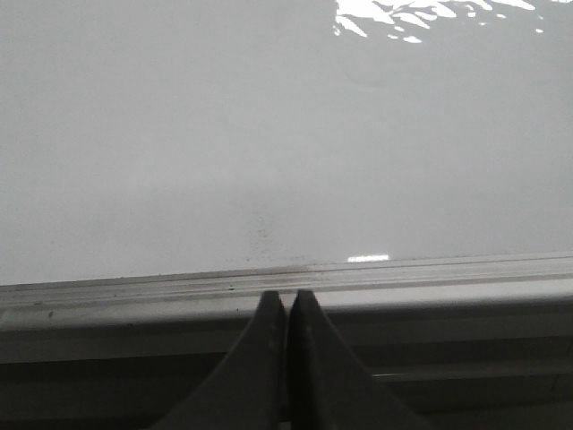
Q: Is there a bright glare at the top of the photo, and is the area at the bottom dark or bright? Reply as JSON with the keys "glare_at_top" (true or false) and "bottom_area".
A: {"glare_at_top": true, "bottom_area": "dark"}
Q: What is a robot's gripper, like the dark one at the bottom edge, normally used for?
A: It is normally used for grasping and holding objects so they can be picked up or moved.
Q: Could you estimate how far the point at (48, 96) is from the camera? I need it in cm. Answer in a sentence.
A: The depth is 20.6 cm.
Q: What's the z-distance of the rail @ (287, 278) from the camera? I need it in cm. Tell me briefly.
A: About 18.9 cm from the camera.
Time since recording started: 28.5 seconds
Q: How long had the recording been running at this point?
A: The recording had been running for 28.5 seconds.
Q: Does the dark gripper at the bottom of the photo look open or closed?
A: The gripper looks closed, with its two dark fingers meeting in the middle.
